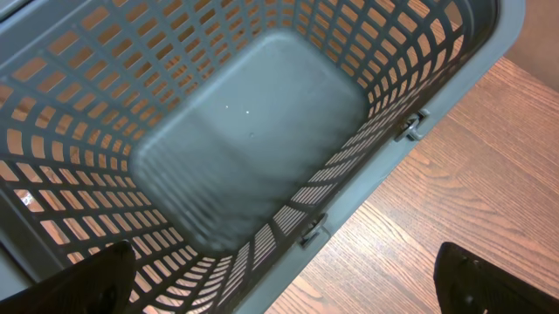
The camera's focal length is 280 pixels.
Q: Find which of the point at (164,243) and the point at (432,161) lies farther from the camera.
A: The point at (432,161)
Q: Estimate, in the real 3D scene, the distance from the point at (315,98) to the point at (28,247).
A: 397 mm
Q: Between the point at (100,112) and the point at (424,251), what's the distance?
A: 506 mm
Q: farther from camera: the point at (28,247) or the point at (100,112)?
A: The point at (100,112)
